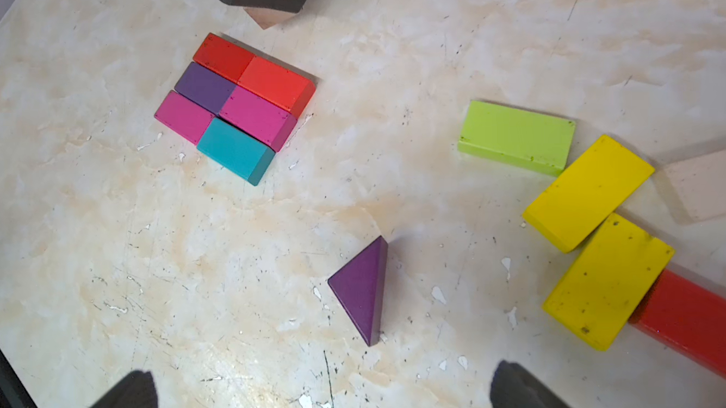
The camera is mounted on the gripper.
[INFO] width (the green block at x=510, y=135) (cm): 3.2
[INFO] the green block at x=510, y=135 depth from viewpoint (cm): 22.5
